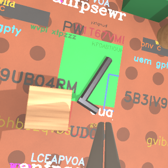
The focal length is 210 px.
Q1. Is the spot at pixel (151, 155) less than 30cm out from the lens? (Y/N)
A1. Y

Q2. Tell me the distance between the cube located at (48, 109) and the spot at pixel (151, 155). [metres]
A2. Best guess: 0.123m.

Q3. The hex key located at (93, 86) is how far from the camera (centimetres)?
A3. About 21.0cm from the camera.

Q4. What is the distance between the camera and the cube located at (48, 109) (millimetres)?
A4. About 174mm.

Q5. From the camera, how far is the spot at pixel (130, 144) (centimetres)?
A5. Maybe 21.9cm.

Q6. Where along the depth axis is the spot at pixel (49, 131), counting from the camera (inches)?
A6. Around 8.1in.

